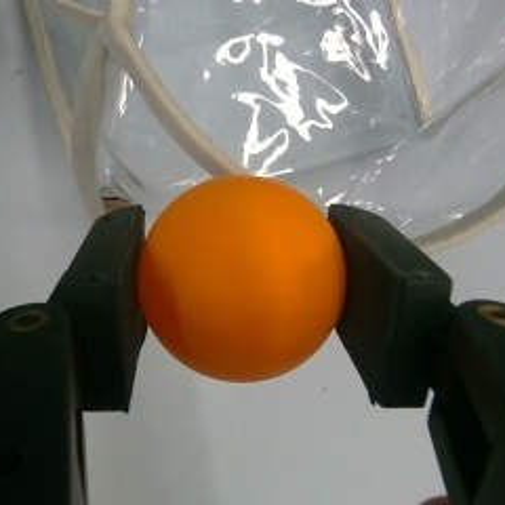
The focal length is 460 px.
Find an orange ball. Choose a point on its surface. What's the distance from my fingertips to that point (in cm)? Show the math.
Where the fingertips would meet: pixel (239, 278), depth ≈ 11.2 cm
Orange ball: pixel (238, 291), depth ≈ 8.6 cm
Forward = object depth − fingertip depth = 8.6 − 11.2 = -2.6 cm
Right of the fingertips ≈ -0.2 cm
Down from the fingertips ≈ 0.1 cm
Straight-line distance = √(forward² + right² + down²) = √((-2.6)² + (-0.2)² + 0.1²) = 2.6 cm
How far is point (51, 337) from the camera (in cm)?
6.9
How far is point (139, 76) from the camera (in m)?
0.11
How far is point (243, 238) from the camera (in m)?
0.09
